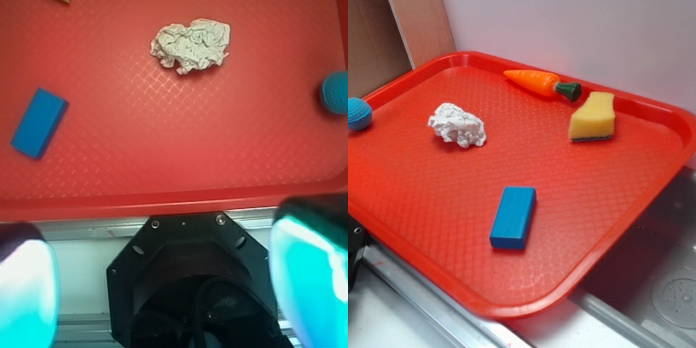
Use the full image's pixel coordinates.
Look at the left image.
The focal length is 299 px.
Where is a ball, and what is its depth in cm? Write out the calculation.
Position in the image: (344, 91)
Endpoints: (344, 70), (344, 114)
Size in the image = 114 − 70 = 44 px
Actual size ≈ 4.0 cm
Depth = focal length × actual size / size in the image = 299 × 4.0 / 44 = 27.2 cm
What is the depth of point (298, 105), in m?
0.284
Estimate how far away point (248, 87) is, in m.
0.285
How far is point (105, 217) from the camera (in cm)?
26.6
